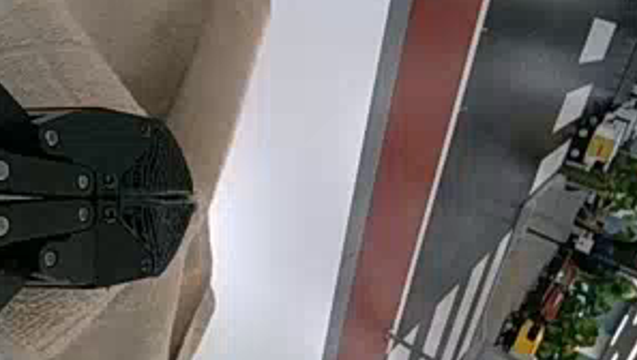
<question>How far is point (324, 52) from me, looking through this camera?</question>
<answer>46.1 cm</answer>
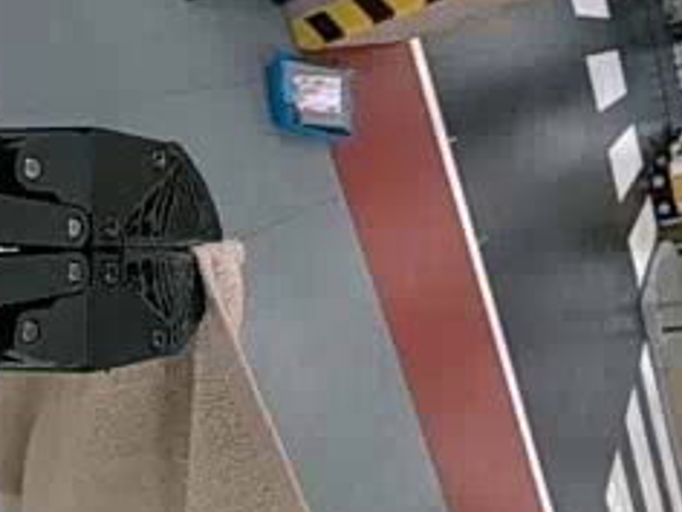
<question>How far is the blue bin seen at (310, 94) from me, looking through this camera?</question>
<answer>190.7 cm</answer>
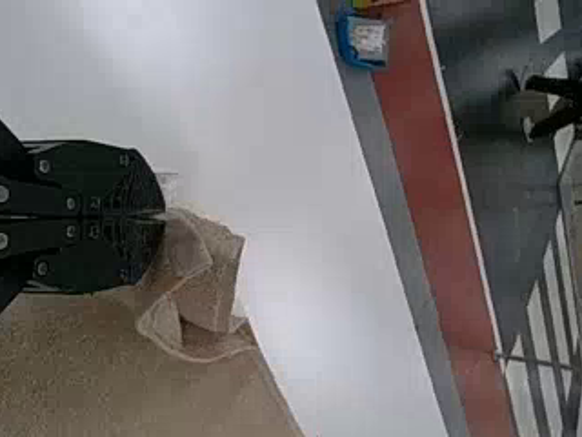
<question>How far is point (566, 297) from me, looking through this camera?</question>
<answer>550.0 cm</answer>
